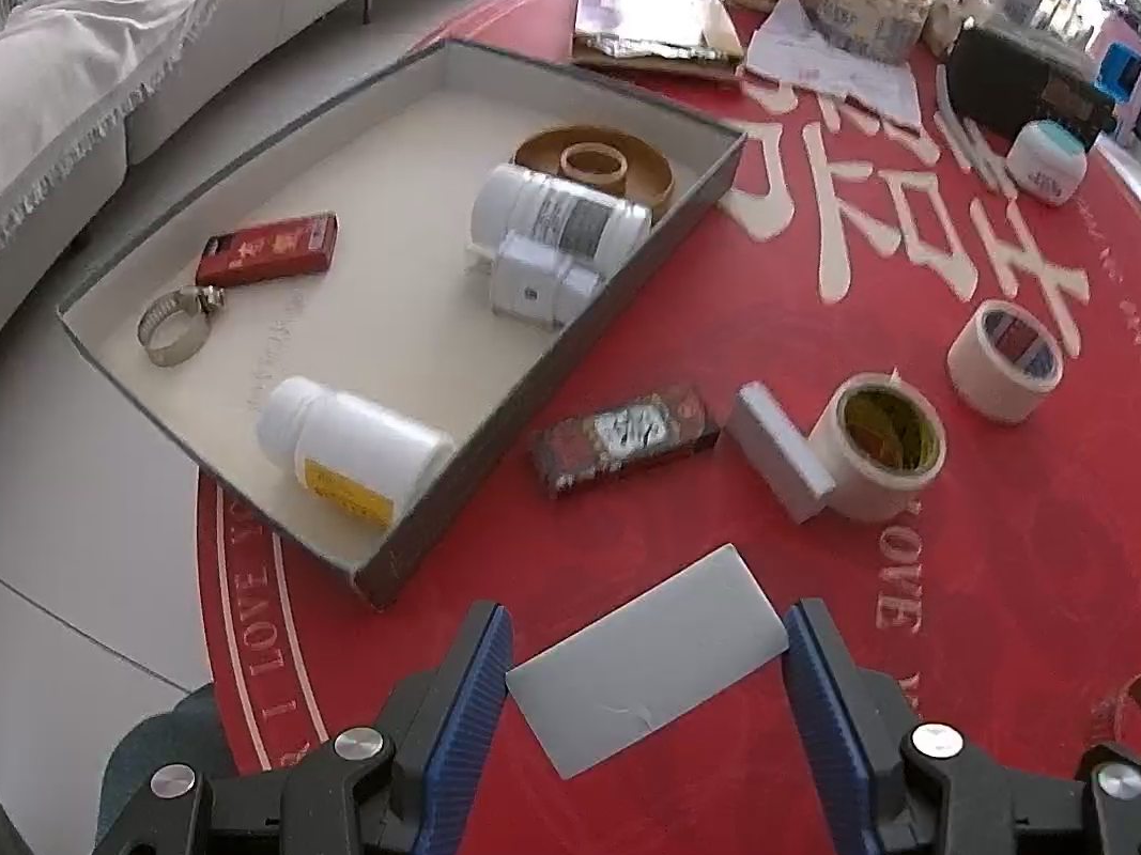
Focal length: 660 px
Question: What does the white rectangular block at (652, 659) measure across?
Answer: 1 inch

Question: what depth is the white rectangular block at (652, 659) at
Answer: 5 inches

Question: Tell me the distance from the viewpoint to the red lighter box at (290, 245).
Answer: 10 inches

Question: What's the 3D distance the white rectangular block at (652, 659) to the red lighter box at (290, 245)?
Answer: 10 inches

